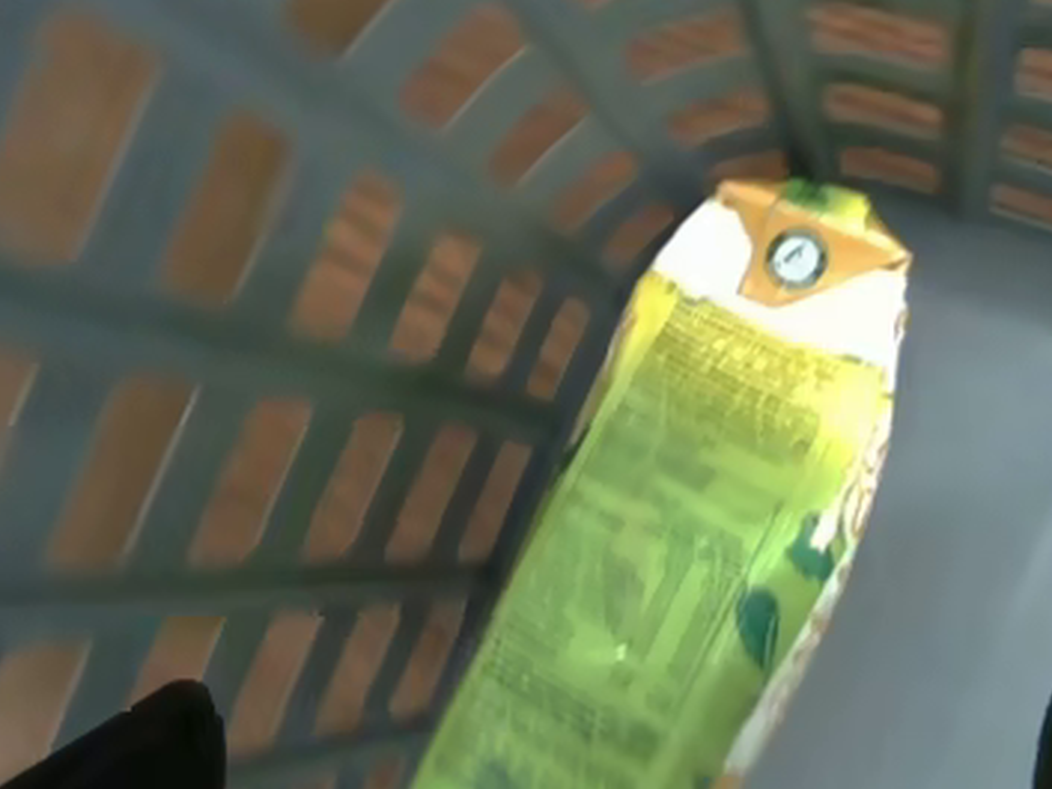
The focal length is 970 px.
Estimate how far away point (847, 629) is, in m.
0.201
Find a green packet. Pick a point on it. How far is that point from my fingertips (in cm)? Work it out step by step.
Where the fingertips would meet: at (602, 732), depth ≈ 9.5 cm
Green packet: at (663, 608), depth ≈ 17.4 cm
Forward = object depth - fingertip depth = 17.4 - 9.5 = 7.9 cm
Right of the fingertips ≈ 1.0 cm
Down from the fingertips ≈ 0.6 cm
Straight-line distance = √(forward² + right² + down²) = √(7.9² + 1.0² + 0.6²) = 8.0 cm
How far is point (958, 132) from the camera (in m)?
0.162
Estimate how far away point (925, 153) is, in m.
0.174
